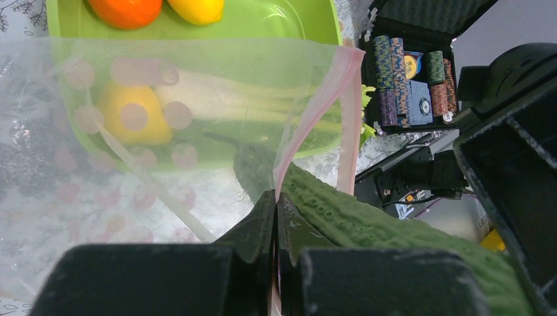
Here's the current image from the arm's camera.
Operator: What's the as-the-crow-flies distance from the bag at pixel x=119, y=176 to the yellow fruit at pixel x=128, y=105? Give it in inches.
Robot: about 3.5 inches
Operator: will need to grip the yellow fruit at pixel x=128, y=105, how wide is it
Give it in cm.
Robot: about 6.7 centimeters
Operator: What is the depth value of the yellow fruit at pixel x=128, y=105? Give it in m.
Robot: about 0.328 meters
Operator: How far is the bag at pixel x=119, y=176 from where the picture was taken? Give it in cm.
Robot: about 34.6 centimeters
